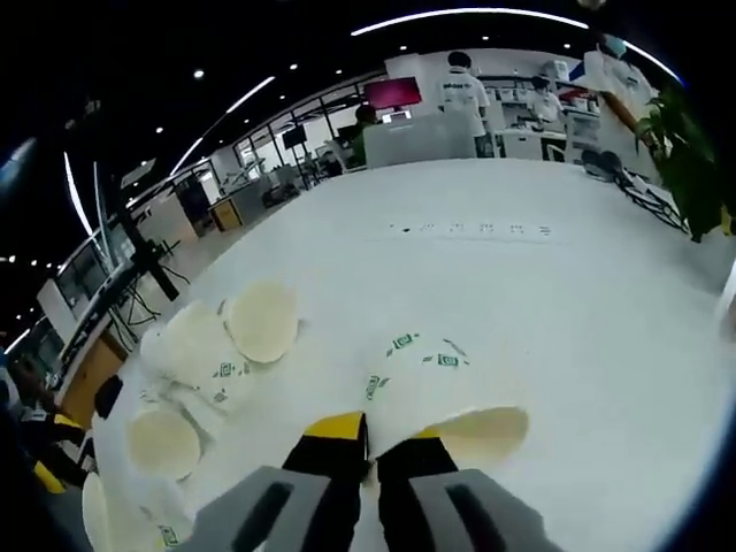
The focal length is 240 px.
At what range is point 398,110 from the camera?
1.896m

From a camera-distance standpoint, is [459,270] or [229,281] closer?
[459,270]

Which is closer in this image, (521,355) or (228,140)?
(521,355)

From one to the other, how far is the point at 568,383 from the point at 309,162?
445.4 cm

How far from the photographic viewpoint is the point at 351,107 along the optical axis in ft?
10.553

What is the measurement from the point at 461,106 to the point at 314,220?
1.682 m

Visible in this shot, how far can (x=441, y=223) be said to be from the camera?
1.129 ft

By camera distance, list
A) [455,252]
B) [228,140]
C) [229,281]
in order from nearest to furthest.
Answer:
[455,252] < [229,281] < [228,140]

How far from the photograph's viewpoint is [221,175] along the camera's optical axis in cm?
447.1

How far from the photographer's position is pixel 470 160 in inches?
26.79

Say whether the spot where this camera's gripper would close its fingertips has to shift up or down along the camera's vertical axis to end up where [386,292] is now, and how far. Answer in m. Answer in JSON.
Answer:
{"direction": "up", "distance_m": 0.058}

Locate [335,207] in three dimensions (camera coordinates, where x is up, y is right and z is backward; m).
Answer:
(0.218, -0.086, -0.568)

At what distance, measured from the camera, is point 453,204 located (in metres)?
0.394

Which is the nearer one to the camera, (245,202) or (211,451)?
(211,451)

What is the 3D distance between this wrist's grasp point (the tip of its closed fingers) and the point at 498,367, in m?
0.083

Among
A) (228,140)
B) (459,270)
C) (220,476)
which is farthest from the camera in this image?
(228,140)

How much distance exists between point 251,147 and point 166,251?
10.362 feet

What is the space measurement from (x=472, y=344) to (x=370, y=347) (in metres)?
0.082

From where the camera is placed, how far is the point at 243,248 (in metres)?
0.539

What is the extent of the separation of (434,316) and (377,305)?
5.9cm

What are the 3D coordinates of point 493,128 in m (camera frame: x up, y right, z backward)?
(1.584, 1.172, -1.654)

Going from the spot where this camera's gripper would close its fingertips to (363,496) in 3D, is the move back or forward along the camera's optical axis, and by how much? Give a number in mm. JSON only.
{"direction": "back", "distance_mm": 25}

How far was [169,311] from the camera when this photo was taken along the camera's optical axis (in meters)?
0.412

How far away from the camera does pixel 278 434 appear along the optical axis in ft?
0.497

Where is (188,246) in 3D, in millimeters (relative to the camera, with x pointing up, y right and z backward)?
(1155, -4300, -4444)

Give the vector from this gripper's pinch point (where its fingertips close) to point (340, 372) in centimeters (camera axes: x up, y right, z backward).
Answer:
(-0.6, -3.5, -5.9)

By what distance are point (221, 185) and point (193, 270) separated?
2277 millimetres
